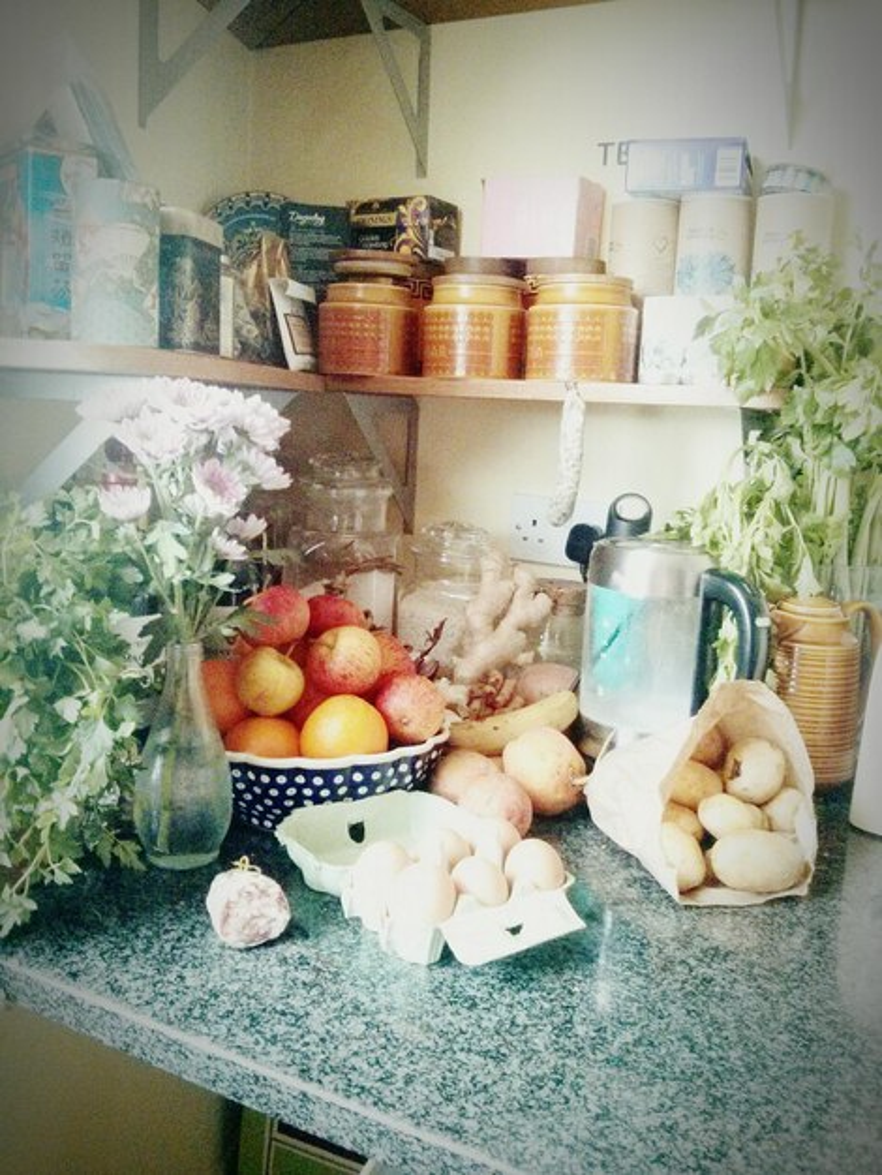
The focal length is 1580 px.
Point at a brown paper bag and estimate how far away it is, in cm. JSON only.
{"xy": [655, 766], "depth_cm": 140.6}
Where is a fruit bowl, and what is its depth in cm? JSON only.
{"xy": [323, 779], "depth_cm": 142.9}
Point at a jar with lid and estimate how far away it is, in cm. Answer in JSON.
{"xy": [346, 535], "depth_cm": 186.4}
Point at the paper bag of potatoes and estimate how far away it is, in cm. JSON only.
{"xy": [715, 802], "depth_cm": 142.5}
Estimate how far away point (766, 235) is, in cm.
165.7
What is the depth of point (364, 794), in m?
1.45
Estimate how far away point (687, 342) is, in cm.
163.0
